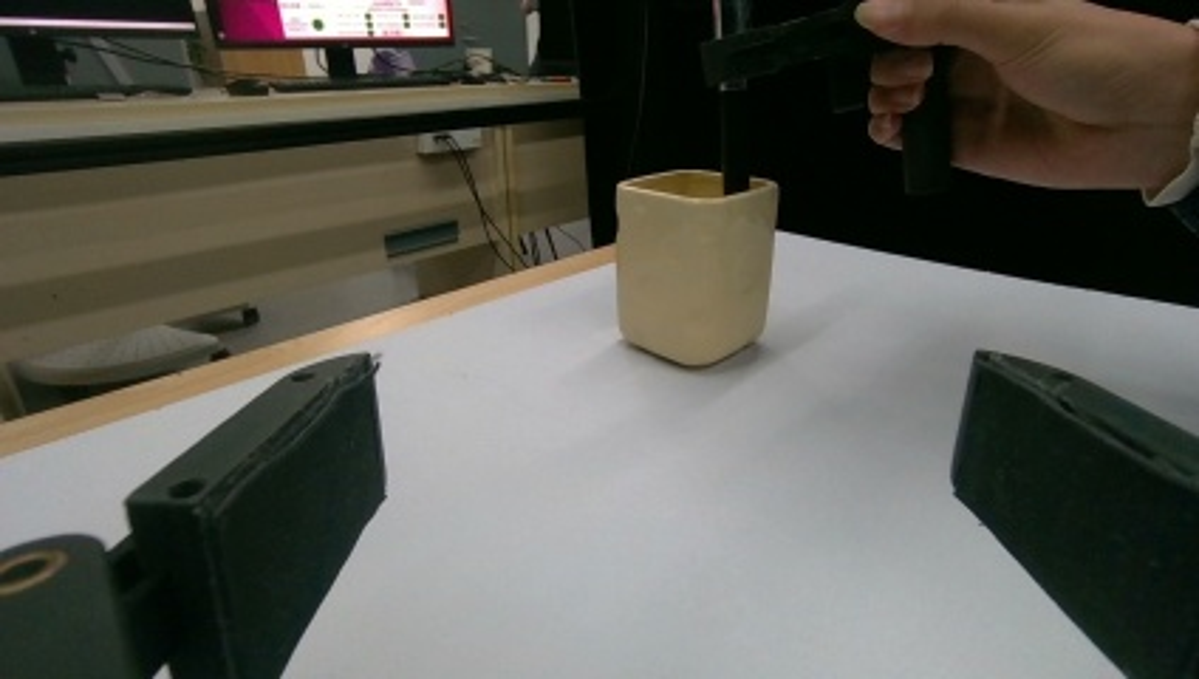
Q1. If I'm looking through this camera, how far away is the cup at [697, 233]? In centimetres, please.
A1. Close to 35.2 cm.

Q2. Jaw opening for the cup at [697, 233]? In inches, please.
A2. Probably around 3.8 in.

